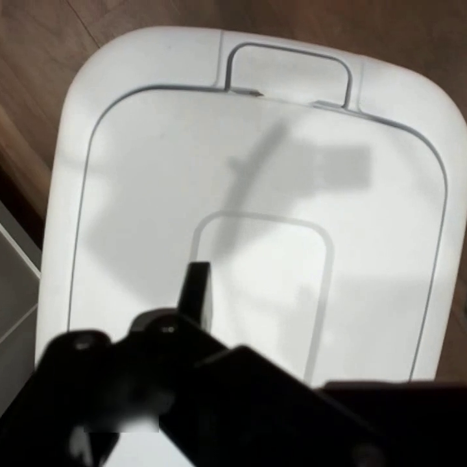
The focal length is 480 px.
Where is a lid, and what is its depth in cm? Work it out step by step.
Location: (275, 189)
Endpoints: (81, 201), (433, 266)
Apparent size = sqrt((433 - 81)^2 + (266 - 201)^2) = 358 px
True size: about 26.0 cm
Distance = focal length * true size / apparent size = 480 * 26.0 / 358 = 34.9 cm
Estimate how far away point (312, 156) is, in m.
0.337
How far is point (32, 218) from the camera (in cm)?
87.0
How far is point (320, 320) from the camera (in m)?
0.360
